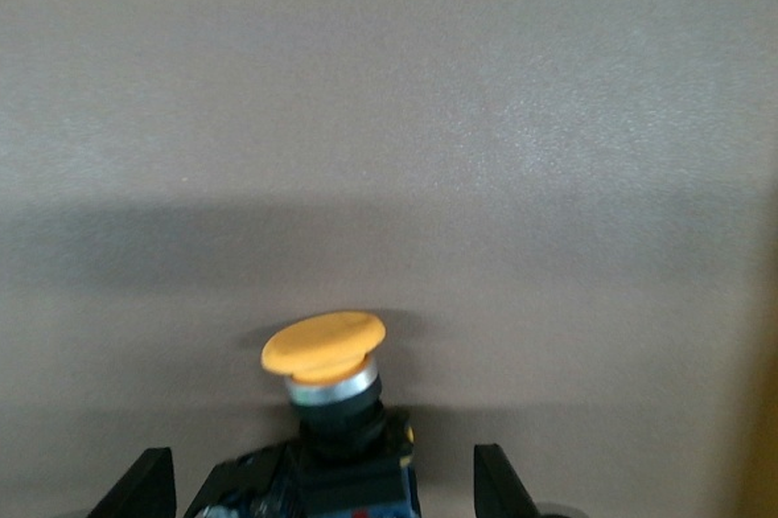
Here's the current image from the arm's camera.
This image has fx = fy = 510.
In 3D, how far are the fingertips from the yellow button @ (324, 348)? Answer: 39mm
